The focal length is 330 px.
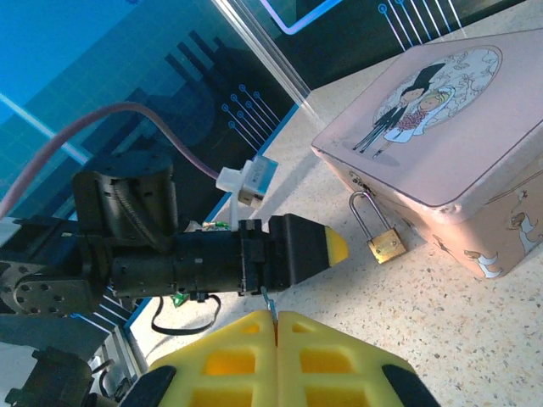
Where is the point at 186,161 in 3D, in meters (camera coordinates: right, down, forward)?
(-0.202, -0.106, 0.775)

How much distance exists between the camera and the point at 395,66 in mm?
400

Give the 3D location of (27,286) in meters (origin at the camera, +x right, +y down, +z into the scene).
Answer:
(-0.174, 0.056, 0.233)

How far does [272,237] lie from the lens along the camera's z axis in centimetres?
27.7

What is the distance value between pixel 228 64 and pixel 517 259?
2.475ft

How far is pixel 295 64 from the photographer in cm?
86.6

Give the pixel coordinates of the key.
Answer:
(268, 298)

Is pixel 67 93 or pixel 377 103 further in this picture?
pixel 67 93

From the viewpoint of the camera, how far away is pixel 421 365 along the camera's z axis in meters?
0.239

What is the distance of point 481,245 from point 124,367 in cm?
56.8

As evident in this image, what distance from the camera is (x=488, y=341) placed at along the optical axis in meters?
0.221

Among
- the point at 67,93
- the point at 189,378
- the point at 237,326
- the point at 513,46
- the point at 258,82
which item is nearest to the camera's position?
the point at 189,378

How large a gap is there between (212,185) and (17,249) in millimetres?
579

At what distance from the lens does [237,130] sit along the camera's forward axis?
33.12 inches

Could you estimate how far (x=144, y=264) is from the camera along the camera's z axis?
0.261 m

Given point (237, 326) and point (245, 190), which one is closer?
point (237, 326)

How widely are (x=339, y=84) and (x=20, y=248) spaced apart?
0.698 metres

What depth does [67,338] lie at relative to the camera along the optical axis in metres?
0.657
